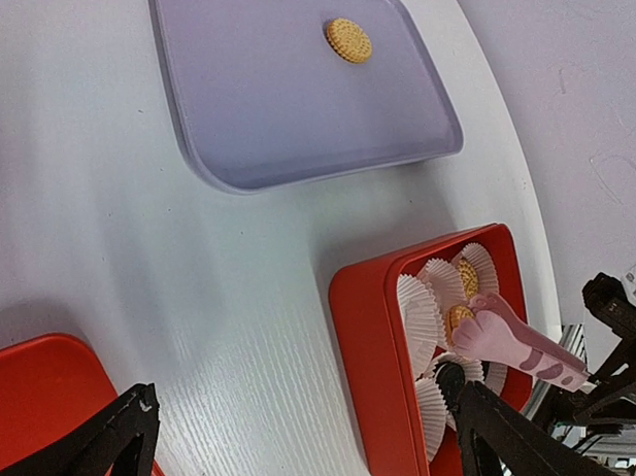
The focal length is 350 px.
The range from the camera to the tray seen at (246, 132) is 21.7 cm.
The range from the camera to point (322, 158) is 25.0 cm.
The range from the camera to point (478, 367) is 28.4 cm.
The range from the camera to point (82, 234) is 15.3 cm.
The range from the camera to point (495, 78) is 54.7 cm.
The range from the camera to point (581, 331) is 54.2 cm.
